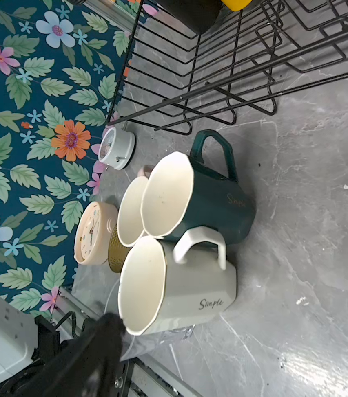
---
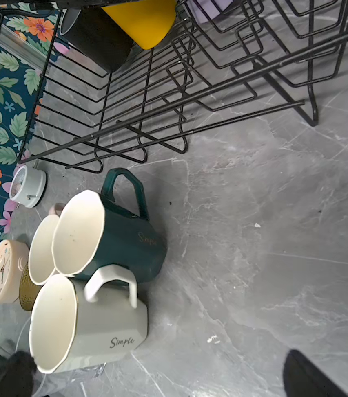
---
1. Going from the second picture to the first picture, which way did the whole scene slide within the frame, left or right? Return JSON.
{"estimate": "right"}
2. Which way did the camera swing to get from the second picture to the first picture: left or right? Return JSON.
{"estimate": "left"}
